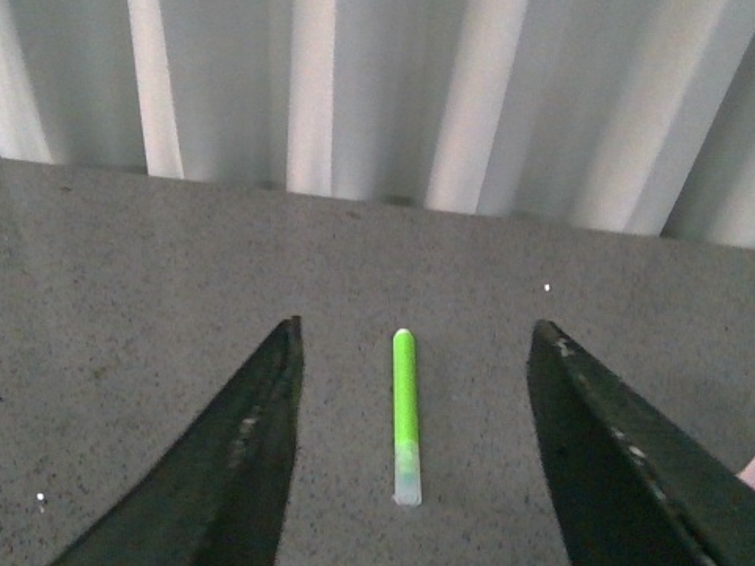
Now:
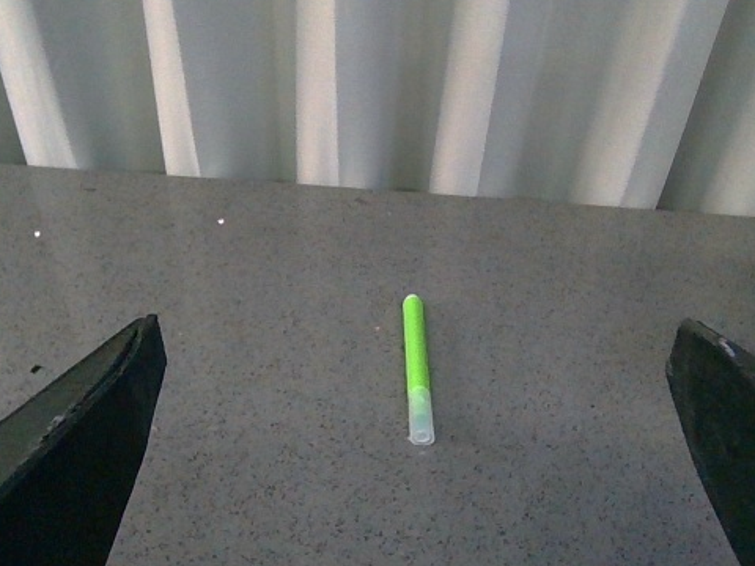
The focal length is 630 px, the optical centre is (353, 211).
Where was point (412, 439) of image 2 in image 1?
[398, 499]
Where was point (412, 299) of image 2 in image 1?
[403, 335]
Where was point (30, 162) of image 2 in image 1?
[2, 154]
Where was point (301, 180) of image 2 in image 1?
[290, 188]
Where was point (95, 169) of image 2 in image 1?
[71, 164]
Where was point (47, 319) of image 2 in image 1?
[11, 342]
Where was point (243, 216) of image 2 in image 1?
[227, 227]
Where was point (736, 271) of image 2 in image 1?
[742, 311]
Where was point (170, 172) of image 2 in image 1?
[152, 172]
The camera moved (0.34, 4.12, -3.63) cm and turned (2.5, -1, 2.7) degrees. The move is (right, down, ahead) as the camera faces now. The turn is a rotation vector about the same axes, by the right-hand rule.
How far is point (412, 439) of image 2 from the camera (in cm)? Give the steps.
Match in image 1: (398, 499)
Lens distortion: small
Corrected for the turn = (398, 499) rotated by (-2.5, 1, -2.7) degrees = (425, 531)
Disparity in y = 531 - 439 = 92 px
Pixels from centre = 531 - 211 = 320 px
Depth = (focal length * move down - pixels from centre * move ahead) / disparity = (630 * 4.12 - 320 * (-3.63)) / 92 = (2595.6 - (-1161.6)) / 92 = 3757.2 / 92 = 40.8 cm
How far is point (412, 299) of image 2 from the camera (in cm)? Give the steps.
Match in image 1: (403, 335)
Lens distortion: small
Corrected for the turn = (403, 335) rotated by (-2.5, 1, -2.7) degrees = (421, 361)
Disparity in y = 361 - 299 = 62 px
Pixels from centre = 361 - 211 = 150 px
Depth = (focal length * move down - pixels from centre * move ahead) / disparity = (630 * 4.12 - 150 * (-3.63)) / 62 = (2595.6 - (-544.5)) / 62 = 3140.1 / 62 = 50.6 cm
